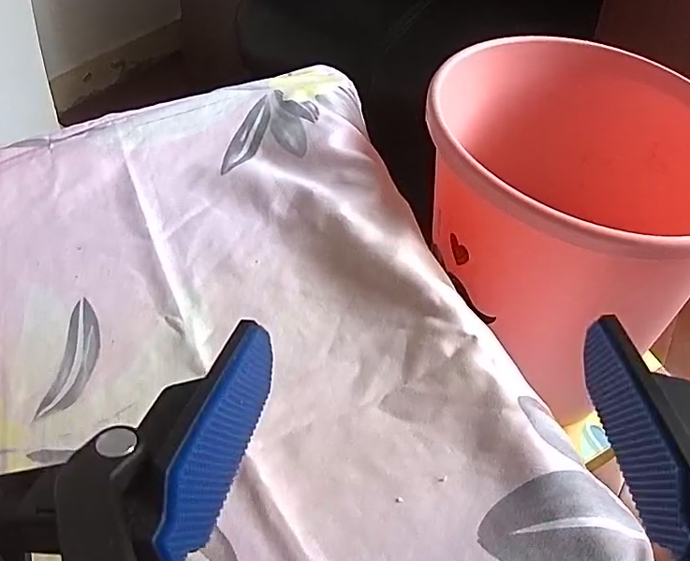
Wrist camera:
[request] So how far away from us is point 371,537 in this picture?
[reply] Maybe 7.9 inches.
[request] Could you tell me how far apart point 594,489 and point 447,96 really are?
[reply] It's about 9.8 inches.
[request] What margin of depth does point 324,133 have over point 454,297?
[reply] Roughly 2.9 inches.
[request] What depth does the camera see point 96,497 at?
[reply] Looks like 2.9 inches.
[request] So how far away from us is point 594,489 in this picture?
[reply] I'd say 8.0 inches.
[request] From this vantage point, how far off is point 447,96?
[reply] About 13.6 inches.
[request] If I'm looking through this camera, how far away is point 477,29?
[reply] Point 477,29 sits about 29.7 inches away.
